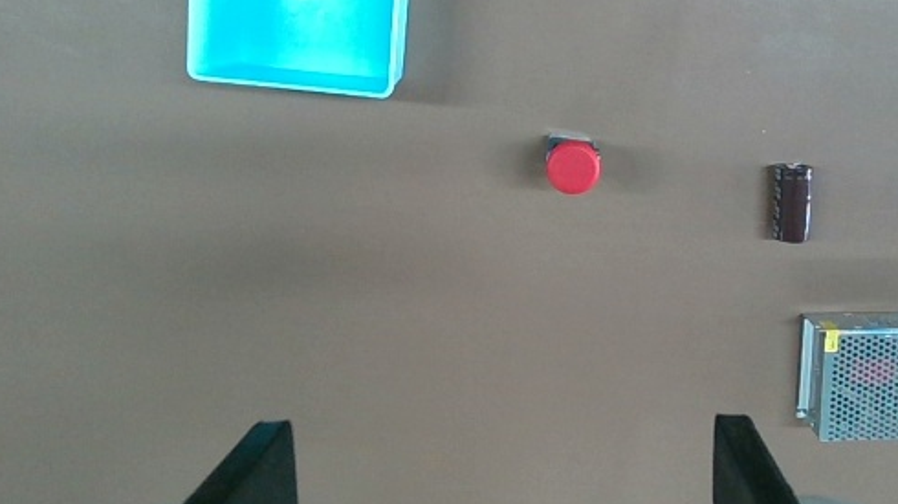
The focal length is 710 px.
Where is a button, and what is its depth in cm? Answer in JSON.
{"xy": [572, 167], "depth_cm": 51.5}
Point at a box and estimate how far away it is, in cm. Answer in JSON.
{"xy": [294, 6], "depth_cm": 56.2}
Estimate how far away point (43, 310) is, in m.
0.60
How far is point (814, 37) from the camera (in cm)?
57.1
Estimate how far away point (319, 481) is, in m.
0.63
